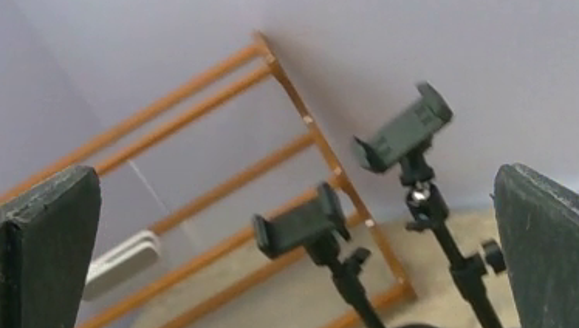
Between the spot at pixel x=426, y=225 and the spot at pixel x=150, y=276, which is nearer the lens? Tell me briefly.
The spot at pixel x=426, y=225, it seems.
Roughly how far is the spot at pixel x=232, y=271 from the spot at pixel x=107, y=36 in the actual scene in cm? Tell me briefly.
I get 37.1 cm.
How far off is the spot at pixel x=319, y=93 from whoever took this picture in cm? Tell me briefly.
It's roughly 82.5 cm from the lens.
How far away does the spot at pixel x=172, y=170 sit from the point where this was shot in cm? Tell me briefly.
It's roughly 105.3 cm from the lens.
